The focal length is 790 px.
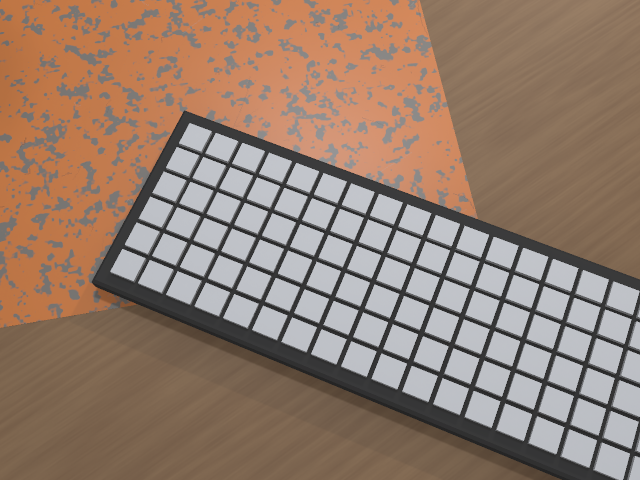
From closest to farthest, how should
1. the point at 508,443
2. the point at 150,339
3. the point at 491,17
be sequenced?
the point at 508,443
the point at 150,339
the point at 491,17

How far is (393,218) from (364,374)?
100 millimetres

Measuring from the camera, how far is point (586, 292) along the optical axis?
1.560 ft

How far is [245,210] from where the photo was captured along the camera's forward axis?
1.626 ft

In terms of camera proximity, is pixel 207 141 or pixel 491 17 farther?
pixel 491 17

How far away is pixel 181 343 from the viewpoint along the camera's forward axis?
19.03 inches

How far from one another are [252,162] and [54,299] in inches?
5.94

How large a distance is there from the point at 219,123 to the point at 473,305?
203mm

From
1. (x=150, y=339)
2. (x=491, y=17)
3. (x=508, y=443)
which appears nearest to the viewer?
(x=508, y=443)

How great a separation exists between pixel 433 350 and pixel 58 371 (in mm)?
226

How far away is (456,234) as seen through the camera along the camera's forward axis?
492 mm

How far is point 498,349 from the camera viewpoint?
46.3 centimetres

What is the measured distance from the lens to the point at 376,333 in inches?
18.40

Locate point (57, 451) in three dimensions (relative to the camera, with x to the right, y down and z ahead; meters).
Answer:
(-0.153, 0.124, 0.461)

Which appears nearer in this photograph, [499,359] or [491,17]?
[499,359]

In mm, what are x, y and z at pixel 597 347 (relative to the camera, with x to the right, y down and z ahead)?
(163, 63, 464)

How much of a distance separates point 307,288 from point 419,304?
68mm

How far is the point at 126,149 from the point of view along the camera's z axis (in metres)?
0.530

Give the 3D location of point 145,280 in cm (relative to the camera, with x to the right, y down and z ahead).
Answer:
(-10.6, 2.5, 48.0)

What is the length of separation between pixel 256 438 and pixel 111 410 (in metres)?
0.088

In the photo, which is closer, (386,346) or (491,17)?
(386,346)

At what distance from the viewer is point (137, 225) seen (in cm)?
49.2

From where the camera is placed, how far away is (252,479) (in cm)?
45.5
